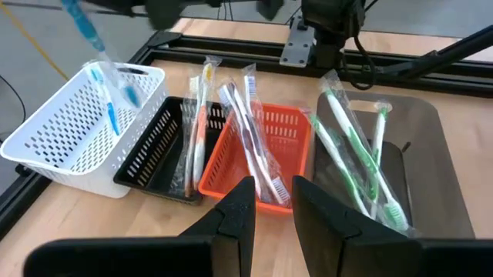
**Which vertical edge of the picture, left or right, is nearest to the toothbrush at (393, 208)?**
right

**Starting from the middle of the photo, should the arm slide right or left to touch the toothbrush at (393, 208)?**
right

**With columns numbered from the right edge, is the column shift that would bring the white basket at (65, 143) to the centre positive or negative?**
negative

